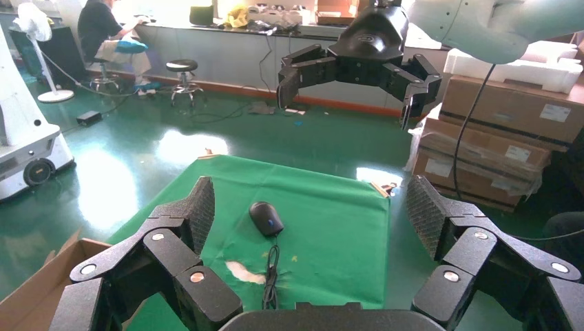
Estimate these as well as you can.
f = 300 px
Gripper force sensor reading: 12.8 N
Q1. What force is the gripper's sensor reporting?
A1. 12.8 N

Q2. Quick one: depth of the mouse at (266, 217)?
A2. 2 ft.

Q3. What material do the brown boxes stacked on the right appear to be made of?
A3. Cardboard

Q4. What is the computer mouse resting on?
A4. A green cloth or mat

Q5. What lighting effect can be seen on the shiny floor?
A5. Bright glare from reflected light

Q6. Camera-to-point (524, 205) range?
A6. 6 ft.

